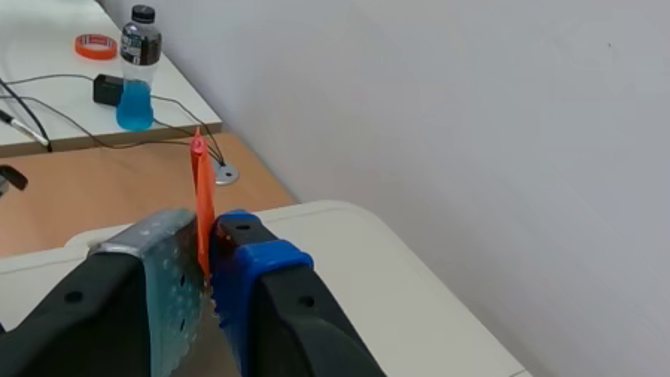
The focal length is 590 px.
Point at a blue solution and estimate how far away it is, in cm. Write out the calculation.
Position in the image: (133, 112)
Endpoints: (134, 81), (134, 130)
Size in the image = 130 − 81 = 49 px
Physical size ≈ 8.8 cm
Distance = focal length × physical size ÷ size in the image = 590 × 8.8 ÷ 49 = 106.0 cm
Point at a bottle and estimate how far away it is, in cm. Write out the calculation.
Position in the image: (140, 36)
Endpoints: (135, 130), (143, 7)
Size in the image = √((143 − 135)² + (130 − 7)²) = 123 px
Physical size ≈ 21.9 cm
Distance = focal length × physical size ÷ size in the image = 590 × 21.9 ÷ 123 = 105.0 cm
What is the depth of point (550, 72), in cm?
60.1
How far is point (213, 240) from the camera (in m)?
0.125
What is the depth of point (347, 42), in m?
0.843
